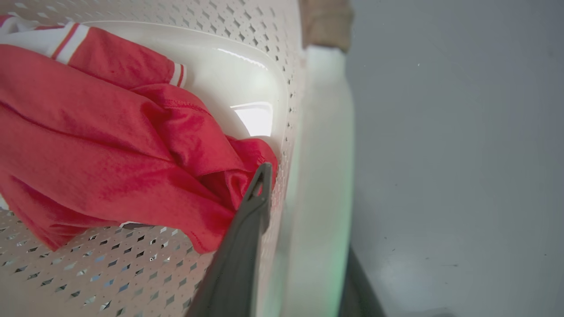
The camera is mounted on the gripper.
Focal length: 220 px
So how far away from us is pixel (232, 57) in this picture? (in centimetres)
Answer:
22.6 centimetres
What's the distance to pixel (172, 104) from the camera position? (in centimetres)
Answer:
19.2 centimetres
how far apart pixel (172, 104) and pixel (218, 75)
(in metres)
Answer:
0.057 metres
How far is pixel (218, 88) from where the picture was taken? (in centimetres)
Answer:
22.2 centimetres
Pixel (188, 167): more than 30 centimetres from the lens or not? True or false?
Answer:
false
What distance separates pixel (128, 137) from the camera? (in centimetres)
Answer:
16.7 centimetres
